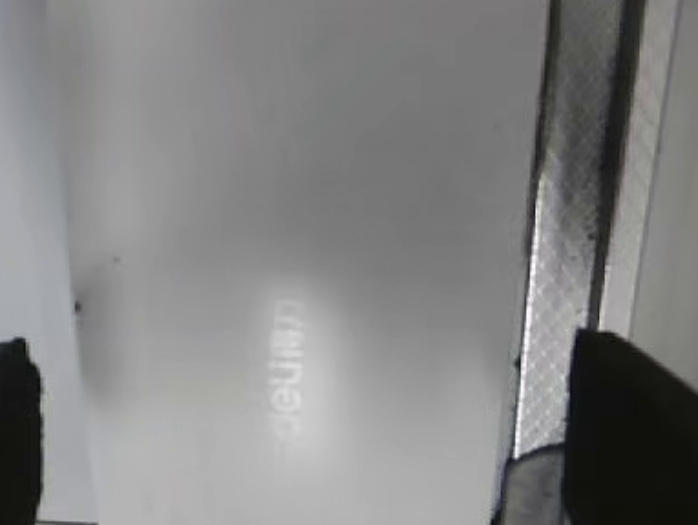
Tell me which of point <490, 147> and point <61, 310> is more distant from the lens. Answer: point <61, 310>
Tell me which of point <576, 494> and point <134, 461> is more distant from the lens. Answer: point <134, 461>
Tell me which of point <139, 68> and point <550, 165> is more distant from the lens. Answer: point <550, 165>
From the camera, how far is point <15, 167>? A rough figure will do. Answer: roughly 155 mm
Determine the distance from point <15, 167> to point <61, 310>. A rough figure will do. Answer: roughly 29 mm
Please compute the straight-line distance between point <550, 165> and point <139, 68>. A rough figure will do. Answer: roughly 69 mm
